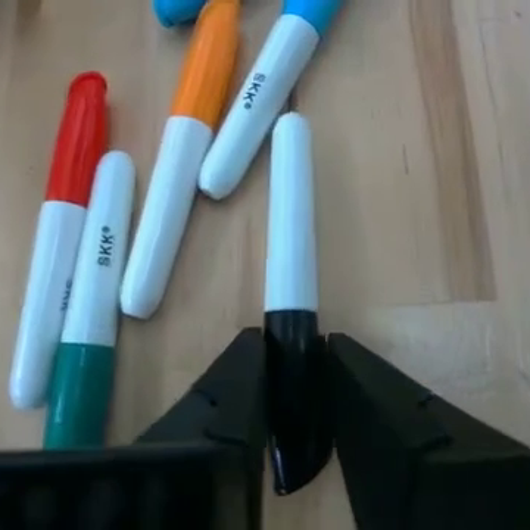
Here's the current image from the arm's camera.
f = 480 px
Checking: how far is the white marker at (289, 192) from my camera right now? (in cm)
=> 10.7 centimeters
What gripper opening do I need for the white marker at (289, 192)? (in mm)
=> 11 millimeters
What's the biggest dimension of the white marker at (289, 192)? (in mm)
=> 82 millimeters
